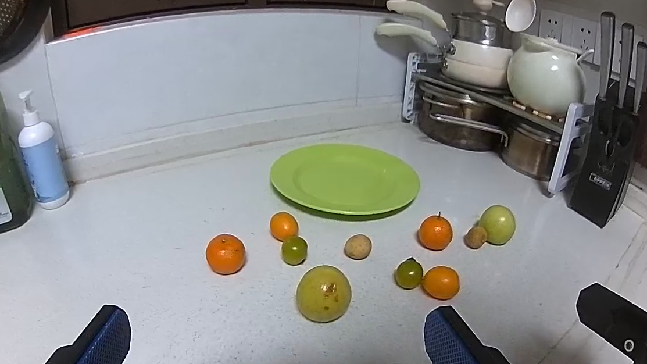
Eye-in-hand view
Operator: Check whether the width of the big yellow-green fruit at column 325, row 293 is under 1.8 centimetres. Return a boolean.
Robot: False
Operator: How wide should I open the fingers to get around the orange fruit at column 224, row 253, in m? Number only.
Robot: 0.040
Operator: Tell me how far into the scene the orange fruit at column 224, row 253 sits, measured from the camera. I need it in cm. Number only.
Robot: 35.1
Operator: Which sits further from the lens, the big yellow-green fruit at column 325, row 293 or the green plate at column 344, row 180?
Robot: green plate
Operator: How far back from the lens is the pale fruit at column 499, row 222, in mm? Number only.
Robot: 374
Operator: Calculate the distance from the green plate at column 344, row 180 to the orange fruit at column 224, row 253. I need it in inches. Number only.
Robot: 9.9
